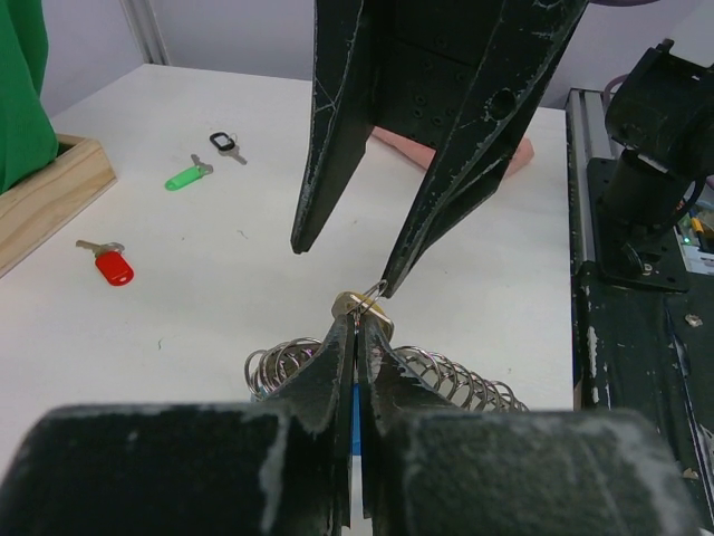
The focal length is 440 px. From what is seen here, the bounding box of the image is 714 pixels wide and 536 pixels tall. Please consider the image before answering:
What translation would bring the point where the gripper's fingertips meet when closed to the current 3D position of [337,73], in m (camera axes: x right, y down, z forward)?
(-0.007, -0.086, 0.000)

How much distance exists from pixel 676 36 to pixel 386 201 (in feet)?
1.52

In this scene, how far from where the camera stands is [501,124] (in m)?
0.14

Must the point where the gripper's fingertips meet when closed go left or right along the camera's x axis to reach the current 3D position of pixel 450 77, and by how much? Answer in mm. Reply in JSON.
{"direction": "right", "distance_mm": 36}

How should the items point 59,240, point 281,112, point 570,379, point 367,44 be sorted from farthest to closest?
point 281,112 → point 59,240 → point 570,379 → point 367,44

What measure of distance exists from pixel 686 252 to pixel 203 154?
20.78 inches

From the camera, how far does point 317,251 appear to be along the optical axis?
0.41m

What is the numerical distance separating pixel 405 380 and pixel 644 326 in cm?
32.7

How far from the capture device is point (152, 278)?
387 millimetres

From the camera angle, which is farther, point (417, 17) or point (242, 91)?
point (242, 91)

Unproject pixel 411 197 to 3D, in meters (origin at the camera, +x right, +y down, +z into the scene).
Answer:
(0.051, -0.075, 0.468)

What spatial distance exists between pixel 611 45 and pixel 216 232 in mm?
583

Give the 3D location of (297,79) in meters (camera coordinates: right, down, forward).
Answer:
(-0.117, -0.329, 0.762)

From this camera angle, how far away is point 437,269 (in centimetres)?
39.0

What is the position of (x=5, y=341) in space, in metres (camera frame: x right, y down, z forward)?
(-0.284, 0.058, 0.341)

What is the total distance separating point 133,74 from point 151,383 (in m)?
0.62

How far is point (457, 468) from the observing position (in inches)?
1.23

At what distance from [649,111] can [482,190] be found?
9.17 inches

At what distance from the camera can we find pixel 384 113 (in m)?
0.20

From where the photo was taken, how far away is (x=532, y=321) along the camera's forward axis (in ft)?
1.14

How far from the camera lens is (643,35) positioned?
22.75 inches

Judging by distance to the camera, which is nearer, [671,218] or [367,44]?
[367,44]

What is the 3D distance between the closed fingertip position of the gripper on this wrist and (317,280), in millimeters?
236

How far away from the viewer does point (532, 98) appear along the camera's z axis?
0.14 metres

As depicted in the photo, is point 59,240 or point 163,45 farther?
point 163,45

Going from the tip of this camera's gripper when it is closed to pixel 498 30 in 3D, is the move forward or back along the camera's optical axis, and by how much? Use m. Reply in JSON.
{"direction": "back", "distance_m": 0.024}

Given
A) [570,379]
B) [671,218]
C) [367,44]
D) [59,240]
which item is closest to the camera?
[367,44]
